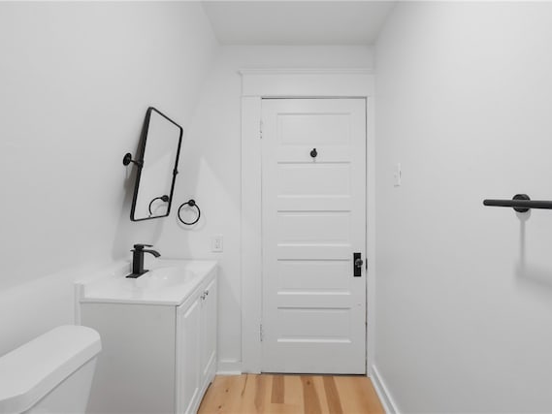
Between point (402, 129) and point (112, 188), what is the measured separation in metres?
1.59

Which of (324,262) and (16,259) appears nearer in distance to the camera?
(16,259)

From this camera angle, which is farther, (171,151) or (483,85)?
(171,151)

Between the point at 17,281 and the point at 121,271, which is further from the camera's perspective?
the point at 121,271

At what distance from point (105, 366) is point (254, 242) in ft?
3.81

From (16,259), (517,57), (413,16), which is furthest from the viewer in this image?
(413,16)

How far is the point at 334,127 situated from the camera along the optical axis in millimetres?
2244

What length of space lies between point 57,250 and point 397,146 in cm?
179

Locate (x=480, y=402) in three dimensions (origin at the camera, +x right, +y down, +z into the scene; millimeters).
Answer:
(703, 674, 1043)

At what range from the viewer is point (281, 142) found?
226 cm

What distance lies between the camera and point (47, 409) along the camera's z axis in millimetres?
847

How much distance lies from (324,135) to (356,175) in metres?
0.38

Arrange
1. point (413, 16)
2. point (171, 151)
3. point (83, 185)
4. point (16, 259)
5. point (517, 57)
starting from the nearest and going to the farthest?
point (517, 57)
point (16, 259)
point (83, 185)
point (413, 16)
point (171, 151)

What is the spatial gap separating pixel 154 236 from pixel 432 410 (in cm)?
191

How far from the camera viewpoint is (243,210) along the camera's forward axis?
2249 mm

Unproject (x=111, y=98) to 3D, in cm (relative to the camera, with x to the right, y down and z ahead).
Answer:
(-70, -46, 129)

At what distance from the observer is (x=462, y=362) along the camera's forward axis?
1145 millimetres

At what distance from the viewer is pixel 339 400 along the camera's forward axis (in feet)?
6.49

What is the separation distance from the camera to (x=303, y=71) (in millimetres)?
2220

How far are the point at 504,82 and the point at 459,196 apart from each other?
41 cm

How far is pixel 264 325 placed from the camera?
90.1 inches

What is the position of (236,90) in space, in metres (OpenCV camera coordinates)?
(-0.30, -0.86, 2.26)

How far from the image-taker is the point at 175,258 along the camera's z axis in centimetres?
226
